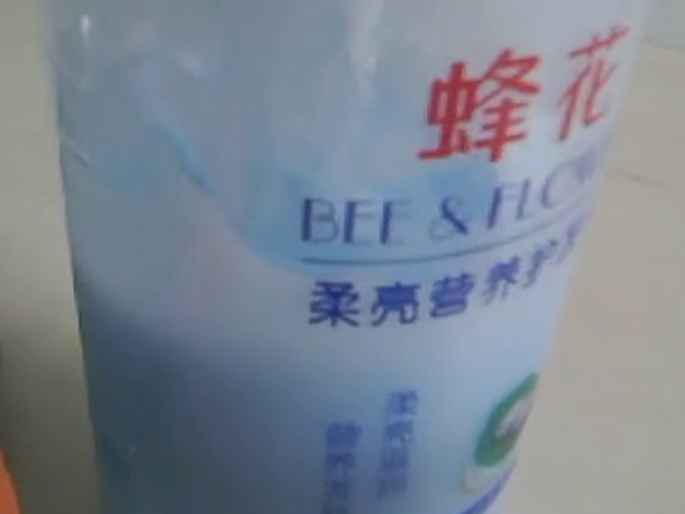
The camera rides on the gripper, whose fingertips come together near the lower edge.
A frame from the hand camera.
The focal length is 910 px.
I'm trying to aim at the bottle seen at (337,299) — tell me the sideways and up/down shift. 0.3 cm to the left, 2.5 cm up
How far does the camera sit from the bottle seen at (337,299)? about 12.0 cm
